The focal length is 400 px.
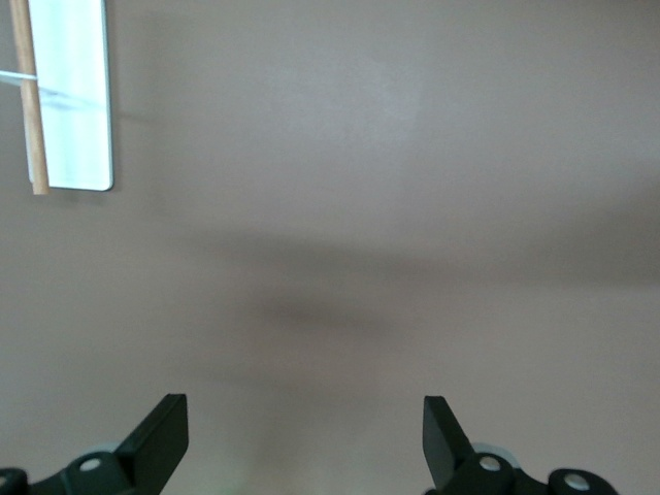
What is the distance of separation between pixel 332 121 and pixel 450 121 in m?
0.15

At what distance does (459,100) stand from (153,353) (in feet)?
1.78

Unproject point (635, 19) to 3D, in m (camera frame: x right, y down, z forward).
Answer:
(0.353, -0.272, 0.465)

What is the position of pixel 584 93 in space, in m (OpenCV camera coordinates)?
(0.307, -0.194, 0.485)

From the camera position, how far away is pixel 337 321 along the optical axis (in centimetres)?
56.1

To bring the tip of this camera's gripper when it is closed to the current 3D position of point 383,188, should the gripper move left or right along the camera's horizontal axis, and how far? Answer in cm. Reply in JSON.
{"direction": "right", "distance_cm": 7.5}

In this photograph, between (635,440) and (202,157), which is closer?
(202,157)

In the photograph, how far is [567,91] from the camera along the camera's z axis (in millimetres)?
485

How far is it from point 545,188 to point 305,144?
0.31 meters

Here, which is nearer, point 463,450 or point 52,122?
point 463,450

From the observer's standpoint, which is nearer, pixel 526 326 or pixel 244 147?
pixel 244 147

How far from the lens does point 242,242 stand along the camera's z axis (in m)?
0.54

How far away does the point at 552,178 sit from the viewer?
1.670 feet

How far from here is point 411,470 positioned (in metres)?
0.61

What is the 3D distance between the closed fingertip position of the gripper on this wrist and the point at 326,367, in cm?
42.6

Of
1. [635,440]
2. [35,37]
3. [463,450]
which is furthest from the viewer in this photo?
[635,440]

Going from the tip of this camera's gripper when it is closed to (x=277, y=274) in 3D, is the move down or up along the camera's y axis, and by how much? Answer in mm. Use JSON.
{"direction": "up", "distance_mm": 31}

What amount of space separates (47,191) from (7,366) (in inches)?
13.17

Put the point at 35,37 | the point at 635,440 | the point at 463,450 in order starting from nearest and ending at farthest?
the point at 463,450 → the point at 35,37 → the point at 635,440

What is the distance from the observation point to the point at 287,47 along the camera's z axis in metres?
0.48

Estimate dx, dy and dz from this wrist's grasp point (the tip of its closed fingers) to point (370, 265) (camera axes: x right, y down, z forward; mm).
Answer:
(61, -44, 377)

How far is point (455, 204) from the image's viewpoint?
0.52 meters

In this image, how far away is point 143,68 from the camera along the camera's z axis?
49.2cm

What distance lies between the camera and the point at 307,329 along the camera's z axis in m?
0.56

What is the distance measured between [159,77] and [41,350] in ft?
1.41

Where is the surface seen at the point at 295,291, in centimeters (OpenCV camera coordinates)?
(-5.2, 5.4, 55.3)

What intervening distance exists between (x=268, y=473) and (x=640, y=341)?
581 millimetres
